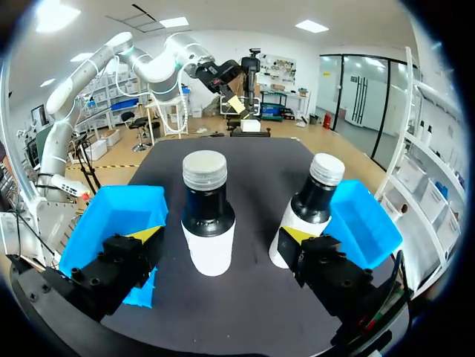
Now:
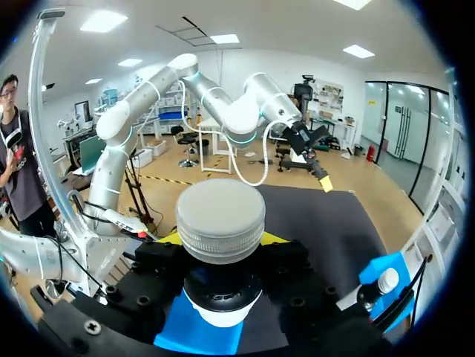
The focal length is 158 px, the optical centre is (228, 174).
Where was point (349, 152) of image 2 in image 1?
[304, 121]
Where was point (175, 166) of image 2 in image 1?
[129, 152]
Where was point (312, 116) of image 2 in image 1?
[262, 89]
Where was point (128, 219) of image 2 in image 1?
[72, 182]
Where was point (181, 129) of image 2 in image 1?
[132, 115]
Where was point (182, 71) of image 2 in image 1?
[118, 47]
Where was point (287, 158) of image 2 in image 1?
[238, 129]
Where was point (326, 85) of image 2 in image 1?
[277, 59]
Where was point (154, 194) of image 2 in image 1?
[110, 181]
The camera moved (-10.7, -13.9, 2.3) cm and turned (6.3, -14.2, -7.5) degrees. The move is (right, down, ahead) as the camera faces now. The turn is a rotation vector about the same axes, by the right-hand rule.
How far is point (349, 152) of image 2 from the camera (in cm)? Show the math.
In image 1: (304, 121)
Lens distortion: too large to triangulate
Estimated depth ≈ 318.5 cm
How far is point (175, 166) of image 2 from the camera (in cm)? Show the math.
In image 1: (129, 152)
Lens distortion: too large to triangulate
Estimated depth ≈ 248.6 cm
